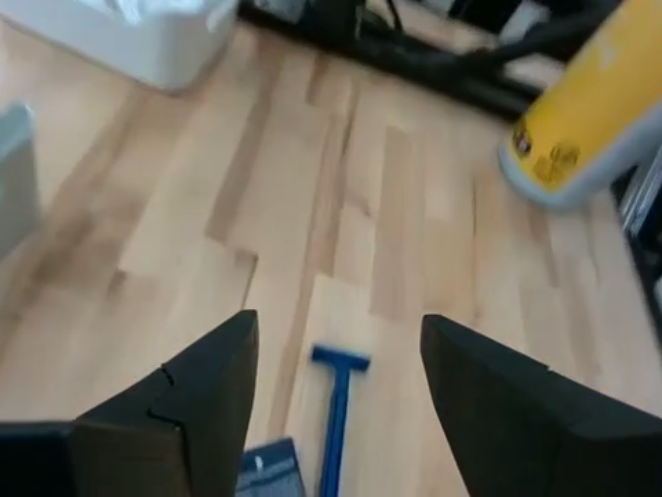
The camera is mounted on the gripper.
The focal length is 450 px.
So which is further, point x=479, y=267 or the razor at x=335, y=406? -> point x=479, y=267
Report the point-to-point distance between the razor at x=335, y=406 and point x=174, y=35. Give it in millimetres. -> 296
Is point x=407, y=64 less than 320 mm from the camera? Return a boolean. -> False
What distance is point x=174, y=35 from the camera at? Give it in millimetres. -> 336
